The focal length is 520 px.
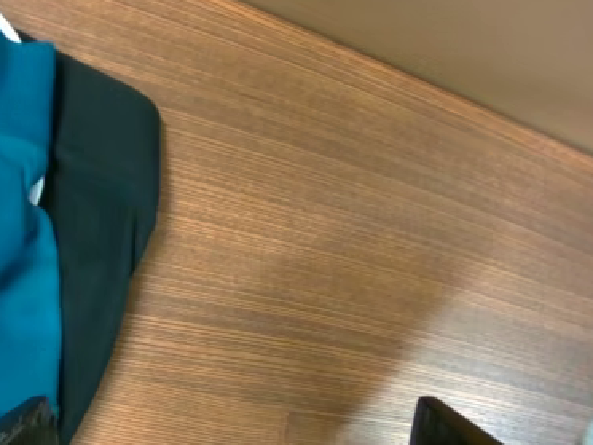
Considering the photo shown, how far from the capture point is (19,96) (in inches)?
11.11

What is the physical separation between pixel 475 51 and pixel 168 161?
0.249m

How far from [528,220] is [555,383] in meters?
0.136

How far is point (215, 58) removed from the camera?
0.373 meters

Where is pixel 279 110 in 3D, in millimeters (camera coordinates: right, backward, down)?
(-14, -386, -82)

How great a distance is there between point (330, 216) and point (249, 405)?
146 millimetres

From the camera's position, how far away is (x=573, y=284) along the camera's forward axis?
476 mm

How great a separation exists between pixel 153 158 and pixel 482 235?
0.279 meters

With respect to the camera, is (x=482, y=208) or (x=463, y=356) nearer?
(x=463, y=356)

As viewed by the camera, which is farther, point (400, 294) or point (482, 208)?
point (482, 208)

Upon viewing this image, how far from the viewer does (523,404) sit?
42.3cm

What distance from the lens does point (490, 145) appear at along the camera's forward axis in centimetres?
47.0

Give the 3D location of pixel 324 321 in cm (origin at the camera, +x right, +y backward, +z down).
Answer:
(1.8, -36.4, 6.9)

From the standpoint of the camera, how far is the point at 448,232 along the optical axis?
42.9 cm

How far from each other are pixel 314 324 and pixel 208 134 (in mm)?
151

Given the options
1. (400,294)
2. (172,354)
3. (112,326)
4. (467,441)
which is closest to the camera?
(467,441)

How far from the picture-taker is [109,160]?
298 millimetres

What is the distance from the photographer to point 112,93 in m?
0.317

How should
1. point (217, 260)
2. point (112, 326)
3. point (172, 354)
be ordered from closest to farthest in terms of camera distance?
point (112, 326) < point (172, 354) < point (217, 260)

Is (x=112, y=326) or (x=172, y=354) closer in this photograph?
(x=112, y=326)

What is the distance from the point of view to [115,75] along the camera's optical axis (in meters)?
0.337

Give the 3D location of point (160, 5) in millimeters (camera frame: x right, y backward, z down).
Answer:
(-97, -363, -154)

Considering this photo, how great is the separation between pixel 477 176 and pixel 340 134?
0.433ft
